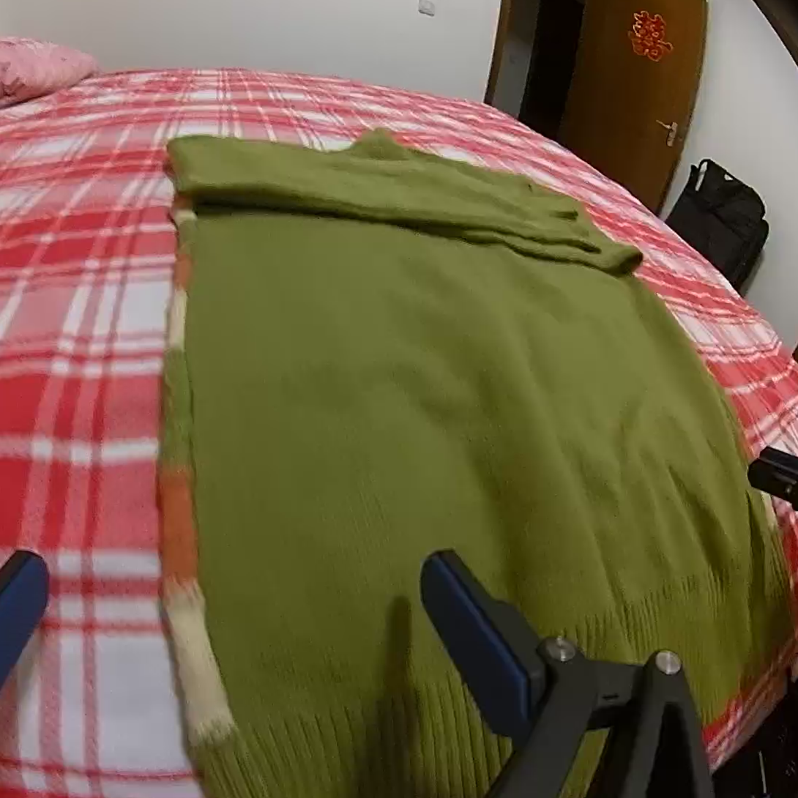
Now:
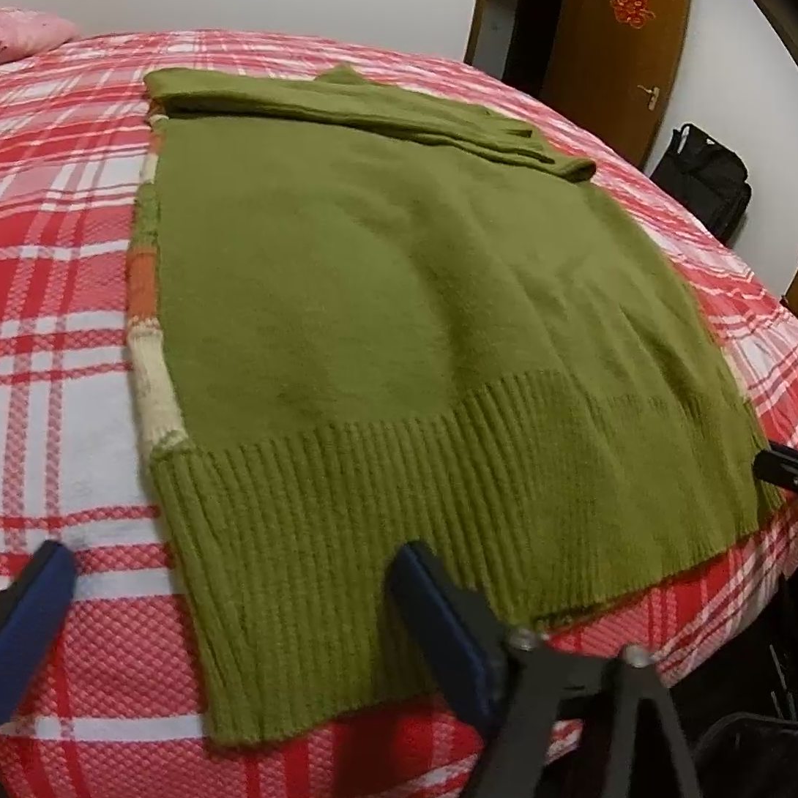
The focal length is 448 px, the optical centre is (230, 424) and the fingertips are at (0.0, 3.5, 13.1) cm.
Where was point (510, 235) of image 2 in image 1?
[567, 391]
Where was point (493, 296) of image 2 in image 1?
[557, 514]
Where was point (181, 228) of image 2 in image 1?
[215, 423]
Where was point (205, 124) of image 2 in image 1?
[236, 228]
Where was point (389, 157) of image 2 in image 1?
[439, 276]
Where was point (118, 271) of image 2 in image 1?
[147, 493]
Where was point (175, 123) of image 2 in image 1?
[203, 229]
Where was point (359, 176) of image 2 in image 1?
[407, 312]
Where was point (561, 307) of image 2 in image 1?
[616, 494]
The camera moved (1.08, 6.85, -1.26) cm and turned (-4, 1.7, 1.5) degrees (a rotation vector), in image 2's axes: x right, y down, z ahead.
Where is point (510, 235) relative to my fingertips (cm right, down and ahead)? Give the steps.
Same point in image 1: (567, 391)
Lens distortion: too large to triangulate
Estimated depth ≈ 18.7 cm
Right of the camera ≈ 14.8 cm
Down from the camera ≈ -10.0 cm
From the fingertips = (right, down, depth) - fingertips = (14.8, -10.0, 18.7) - (0.0, 3.5, 13.1) = (14.8, -13.5, 5.6) cm
Between the fingers? no
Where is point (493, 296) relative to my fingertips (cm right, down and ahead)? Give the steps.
Same point in image 1: (557, 514)
Lens distortion: too large to triangulate
Estimated depth ≈ 14.1 cm
Right of the camera ≈ 9.8 cm
Down from the camera ≈ -4.8 cm
From the fingertips = (right, down, depth) - fingertips = (9.8, -4.8, 14.1) - (0.0, 3.5, 13.1) = (9.8, -8.3, 1.0) cm
Between the fingers? no
